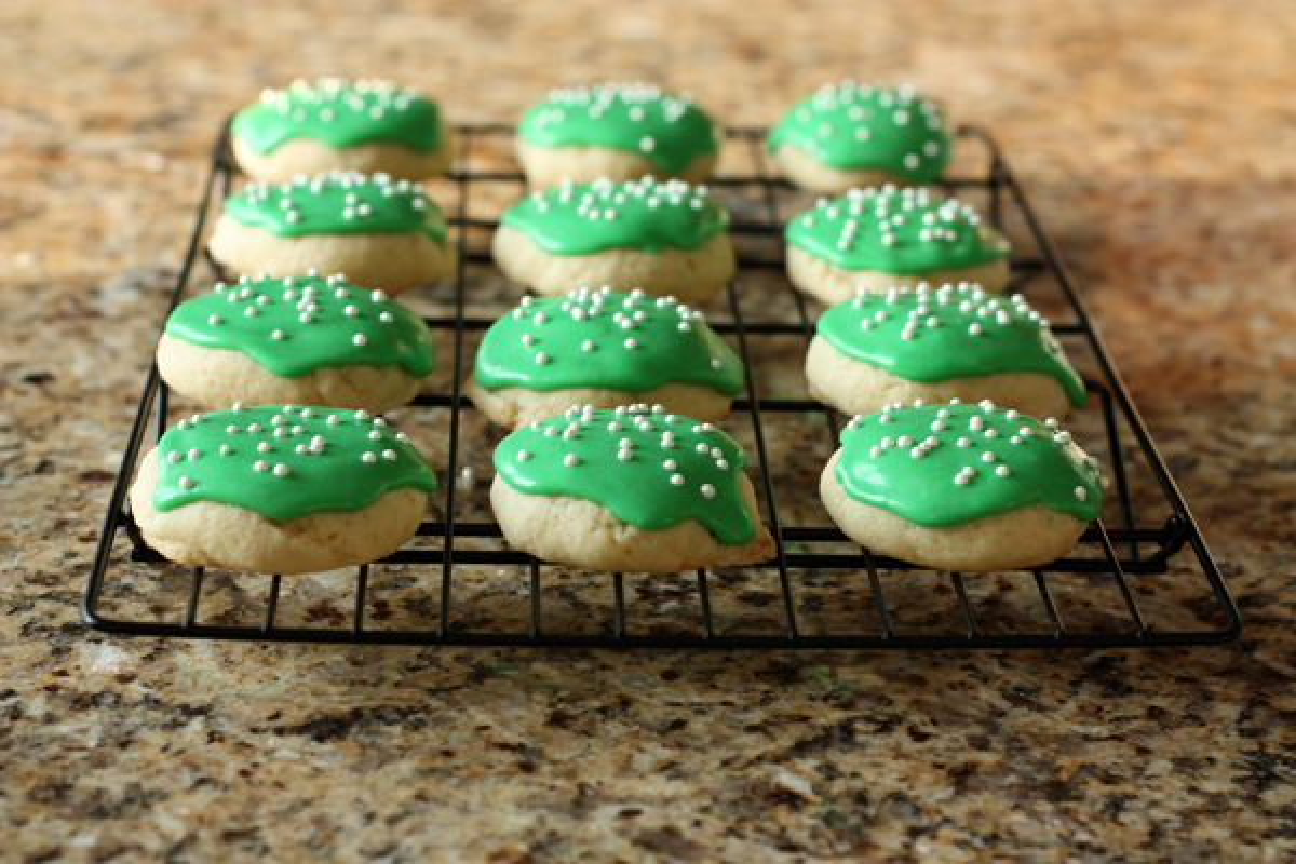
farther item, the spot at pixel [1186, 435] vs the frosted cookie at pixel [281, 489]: The spot at pixel [1186, 435].
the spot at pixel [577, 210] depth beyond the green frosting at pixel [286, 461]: 5.1 inches.
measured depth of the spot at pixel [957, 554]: 17.3 inches.
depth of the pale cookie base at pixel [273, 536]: 16.5 inches.
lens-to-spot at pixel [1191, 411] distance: 21.7 inches.
